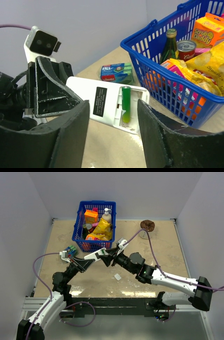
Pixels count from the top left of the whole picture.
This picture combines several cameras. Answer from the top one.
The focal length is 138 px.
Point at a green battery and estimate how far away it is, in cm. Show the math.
Pixel: (125, 104)
Opposite edges: (126, 86), (126, 123)
Span in pixels = 123 - 86 = 37 px
Actual span ≈ 4.3 cm
Distance = focal length · actual span / span in pixels = 138 · 4.3 / 37 = 16.0 cm
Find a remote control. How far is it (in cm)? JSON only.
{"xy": [112, 109], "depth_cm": 16.3}
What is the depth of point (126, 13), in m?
0.713
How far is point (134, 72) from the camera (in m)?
0.587
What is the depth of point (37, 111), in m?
0.203
